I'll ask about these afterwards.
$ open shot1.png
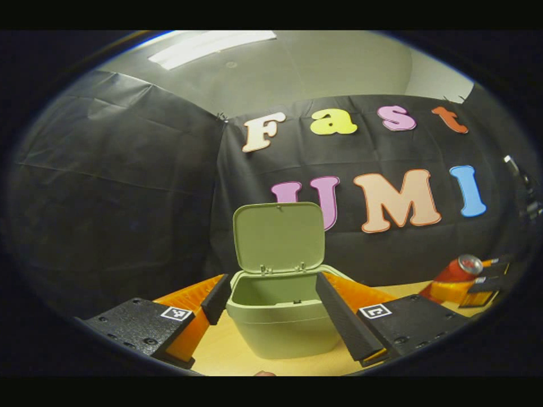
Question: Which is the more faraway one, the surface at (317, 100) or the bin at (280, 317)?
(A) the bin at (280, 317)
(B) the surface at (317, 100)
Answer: B

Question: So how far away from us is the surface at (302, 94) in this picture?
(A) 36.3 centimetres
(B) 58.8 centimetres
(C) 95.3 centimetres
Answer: C

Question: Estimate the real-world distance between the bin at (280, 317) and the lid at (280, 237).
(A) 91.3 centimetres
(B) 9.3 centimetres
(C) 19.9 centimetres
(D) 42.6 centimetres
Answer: C

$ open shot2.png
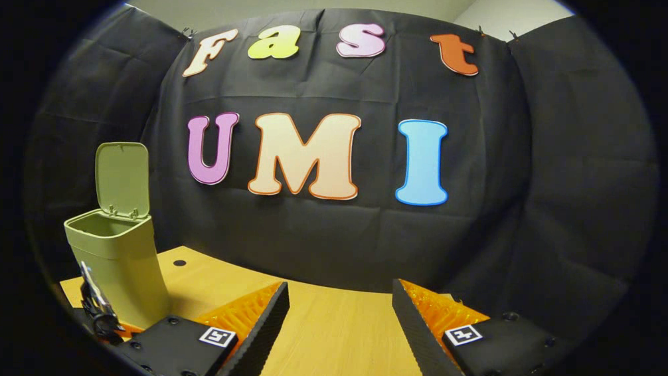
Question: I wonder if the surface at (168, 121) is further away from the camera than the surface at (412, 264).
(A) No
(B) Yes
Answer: B

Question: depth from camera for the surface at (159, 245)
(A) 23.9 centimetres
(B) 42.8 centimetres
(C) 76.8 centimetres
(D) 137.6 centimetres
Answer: C

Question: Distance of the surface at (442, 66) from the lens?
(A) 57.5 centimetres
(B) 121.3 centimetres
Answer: A

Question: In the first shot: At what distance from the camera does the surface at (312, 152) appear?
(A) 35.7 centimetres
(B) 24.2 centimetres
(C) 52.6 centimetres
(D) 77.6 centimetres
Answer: D

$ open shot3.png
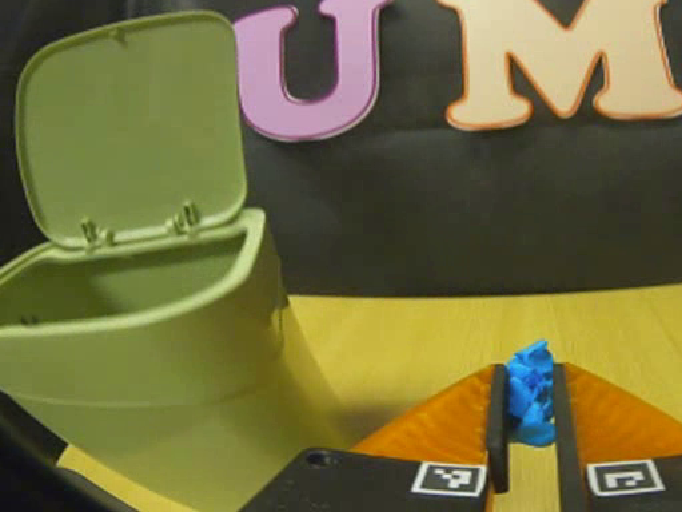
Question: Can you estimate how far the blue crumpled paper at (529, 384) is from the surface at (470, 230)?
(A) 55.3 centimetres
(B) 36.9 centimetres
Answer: A

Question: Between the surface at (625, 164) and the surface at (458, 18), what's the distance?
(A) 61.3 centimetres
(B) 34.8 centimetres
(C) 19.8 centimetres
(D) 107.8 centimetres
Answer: B

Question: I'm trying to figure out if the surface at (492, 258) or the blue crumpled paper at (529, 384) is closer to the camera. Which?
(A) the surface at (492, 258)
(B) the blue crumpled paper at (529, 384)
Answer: B

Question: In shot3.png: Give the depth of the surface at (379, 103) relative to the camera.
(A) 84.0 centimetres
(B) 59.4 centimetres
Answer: B

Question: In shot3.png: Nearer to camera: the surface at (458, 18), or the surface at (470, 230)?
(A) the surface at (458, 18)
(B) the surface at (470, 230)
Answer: A

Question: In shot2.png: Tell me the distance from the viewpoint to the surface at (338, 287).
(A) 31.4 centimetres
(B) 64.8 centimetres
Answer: B

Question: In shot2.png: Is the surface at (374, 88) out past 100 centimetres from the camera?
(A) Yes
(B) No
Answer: B

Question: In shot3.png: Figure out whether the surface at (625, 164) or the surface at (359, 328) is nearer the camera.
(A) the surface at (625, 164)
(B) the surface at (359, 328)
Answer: A

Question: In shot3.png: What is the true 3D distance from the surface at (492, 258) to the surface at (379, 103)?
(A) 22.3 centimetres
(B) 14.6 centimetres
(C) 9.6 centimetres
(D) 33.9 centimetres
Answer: D

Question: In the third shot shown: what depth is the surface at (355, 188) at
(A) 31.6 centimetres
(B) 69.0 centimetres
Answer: B

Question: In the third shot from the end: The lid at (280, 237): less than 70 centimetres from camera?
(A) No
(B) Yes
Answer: B

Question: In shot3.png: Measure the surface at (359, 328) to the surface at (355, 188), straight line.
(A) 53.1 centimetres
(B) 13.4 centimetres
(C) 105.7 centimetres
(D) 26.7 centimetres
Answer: D

